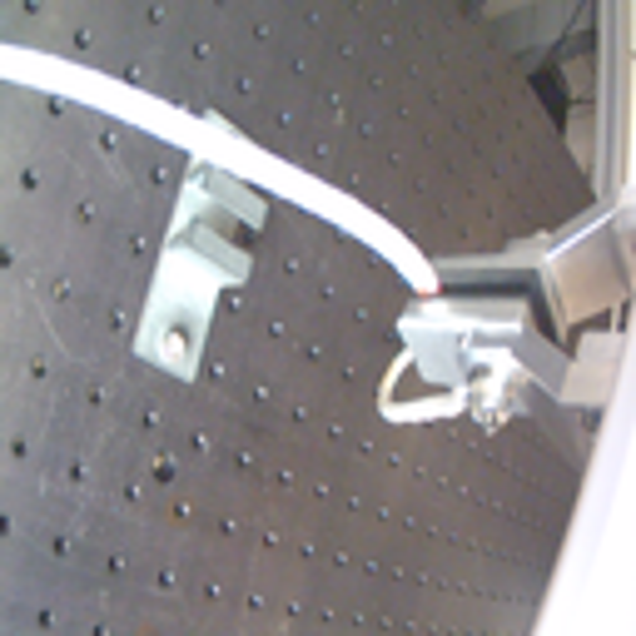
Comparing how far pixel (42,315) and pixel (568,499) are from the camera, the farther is pixel (568,499).
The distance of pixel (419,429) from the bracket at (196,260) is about one hundred seventy-two millimetres.
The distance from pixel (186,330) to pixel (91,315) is forty-two millimetres.
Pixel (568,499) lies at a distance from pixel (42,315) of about four hundred sixty-five millimetres.
